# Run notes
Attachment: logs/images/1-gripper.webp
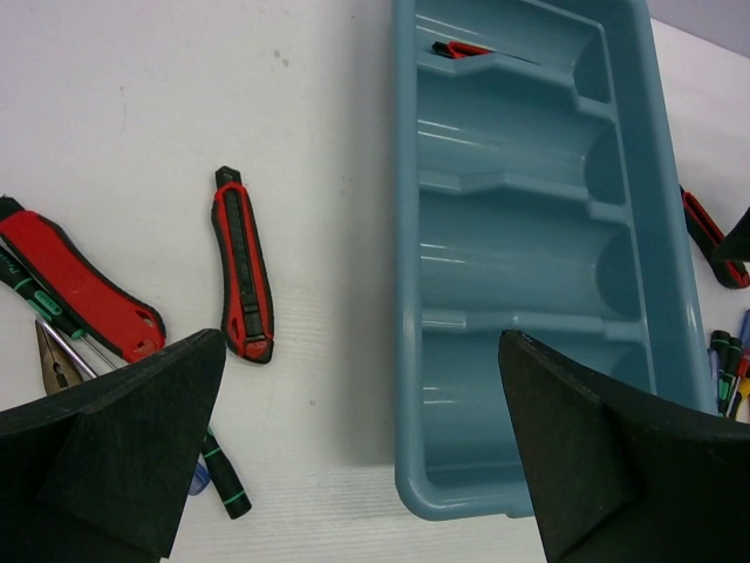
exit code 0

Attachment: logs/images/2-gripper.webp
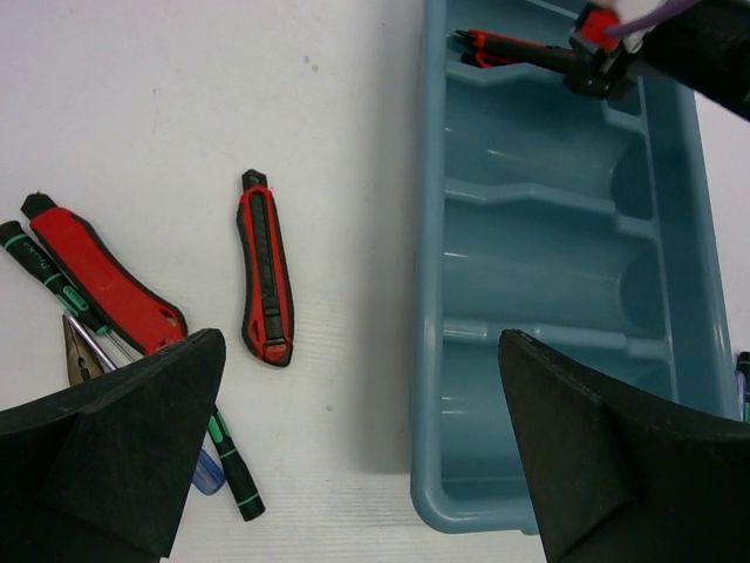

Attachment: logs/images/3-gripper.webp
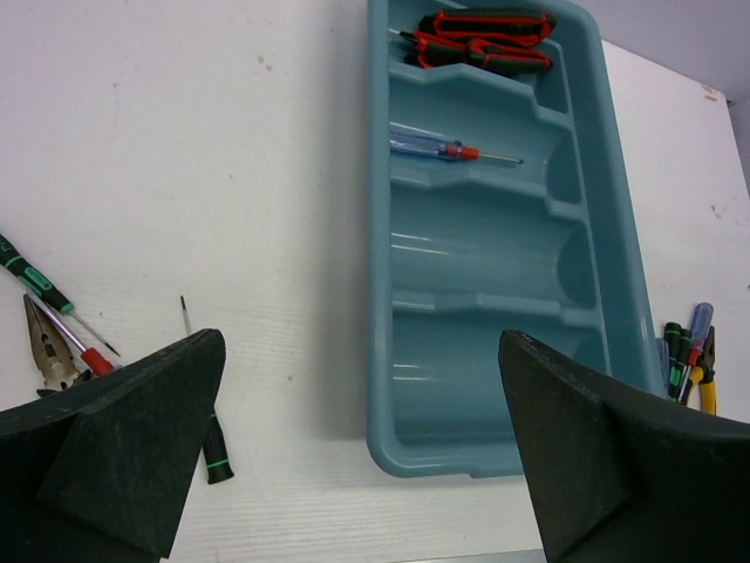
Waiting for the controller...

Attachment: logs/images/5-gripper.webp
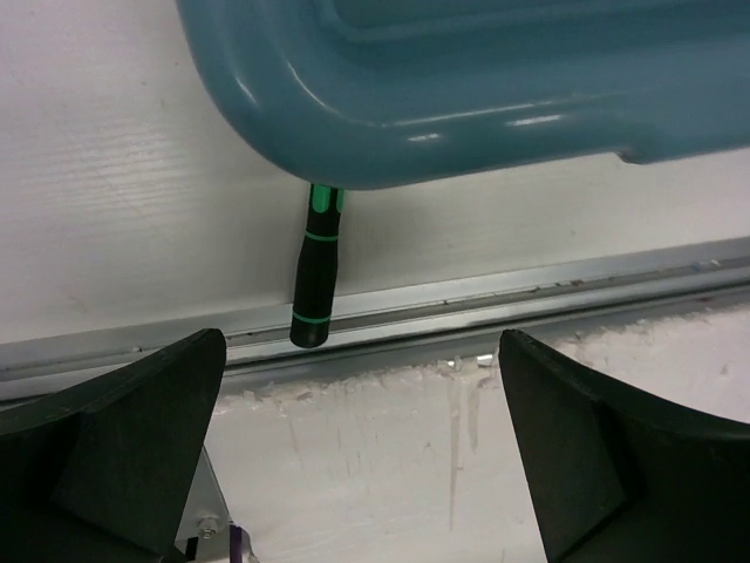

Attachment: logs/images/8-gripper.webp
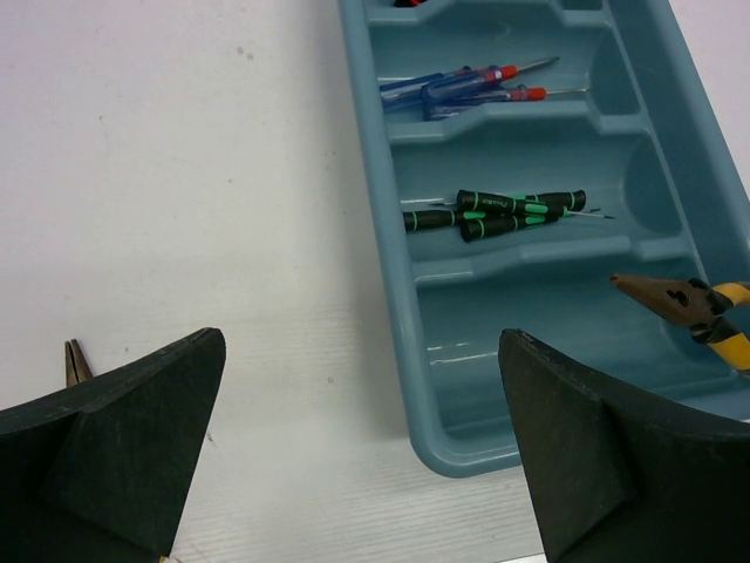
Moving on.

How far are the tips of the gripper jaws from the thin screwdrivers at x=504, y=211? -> 28.1 cm
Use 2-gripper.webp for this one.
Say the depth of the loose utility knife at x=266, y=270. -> 35.0 cm
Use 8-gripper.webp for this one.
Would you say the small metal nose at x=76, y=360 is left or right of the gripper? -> left
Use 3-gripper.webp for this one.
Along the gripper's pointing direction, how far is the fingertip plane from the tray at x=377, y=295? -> 12.6 cm
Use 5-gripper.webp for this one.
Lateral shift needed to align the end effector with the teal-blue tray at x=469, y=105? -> right 2.3 cm
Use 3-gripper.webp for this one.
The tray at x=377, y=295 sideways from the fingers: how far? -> right 0.6 cm
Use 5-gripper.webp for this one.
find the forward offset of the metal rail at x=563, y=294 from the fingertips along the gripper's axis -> 5.9 cm
